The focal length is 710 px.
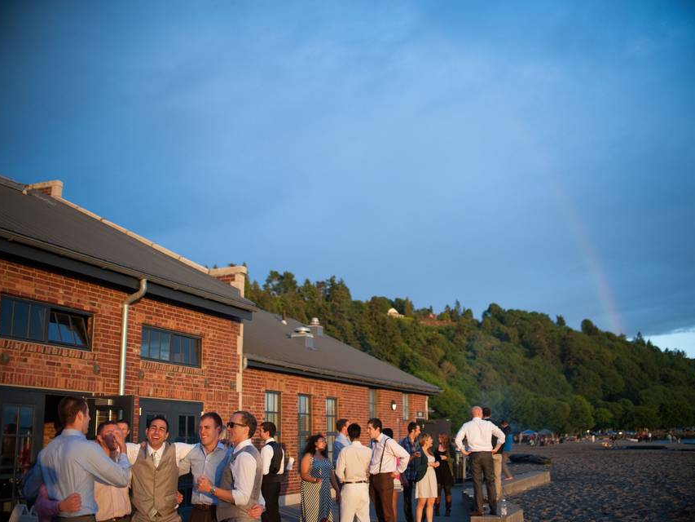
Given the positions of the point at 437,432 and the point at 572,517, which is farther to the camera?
the point at 437,432

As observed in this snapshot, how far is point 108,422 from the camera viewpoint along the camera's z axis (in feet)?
19.8

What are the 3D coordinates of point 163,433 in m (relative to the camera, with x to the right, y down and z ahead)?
(-1.52, 1.43, 5.89)

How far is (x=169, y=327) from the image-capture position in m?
12.6

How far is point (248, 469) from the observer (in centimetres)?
541

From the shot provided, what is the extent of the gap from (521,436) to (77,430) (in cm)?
7806

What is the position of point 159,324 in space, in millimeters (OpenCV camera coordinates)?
(-3257, 1094, 12322)

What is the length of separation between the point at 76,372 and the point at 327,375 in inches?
364

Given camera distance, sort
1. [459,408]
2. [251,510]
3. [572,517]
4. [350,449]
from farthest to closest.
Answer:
[459,408] > [572,517] > [350,449] > [251,510]

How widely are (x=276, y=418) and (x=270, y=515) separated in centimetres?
785

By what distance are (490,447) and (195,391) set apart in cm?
553

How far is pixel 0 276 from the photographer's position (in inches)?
367

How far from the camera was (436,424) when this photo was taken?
2273 centimetres

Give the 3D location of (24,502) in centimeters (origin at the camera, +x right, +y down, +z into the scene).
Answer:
(-369, 276, 818)

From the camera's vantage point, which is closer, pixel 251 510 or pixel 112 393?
pixel 251 510

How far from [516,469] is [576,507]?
46.1ft

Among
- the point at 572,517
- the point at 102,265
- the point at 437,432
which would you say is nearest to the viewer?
the point at 102,265

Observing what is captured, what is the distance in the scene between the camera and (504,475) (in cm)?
2104

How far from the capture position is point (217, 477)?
5787mm

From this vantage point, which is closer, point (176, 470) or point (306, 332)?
point (176, 470)

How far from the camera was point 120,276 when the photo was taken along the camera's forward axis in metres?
11.2

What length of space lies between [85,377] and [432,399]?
202 feet

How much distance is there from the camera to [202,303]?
43.3ft
